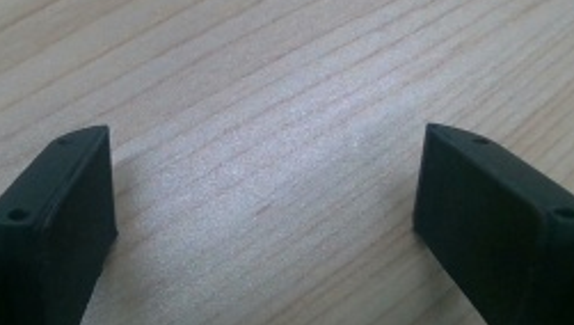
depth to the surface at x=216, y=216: 112mm
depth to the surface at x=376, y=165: 121mm
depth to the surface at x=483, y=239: 82mm
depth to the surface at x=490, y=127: 128mm
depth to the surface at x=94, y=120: 114mm
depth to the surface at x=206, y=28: 124mm
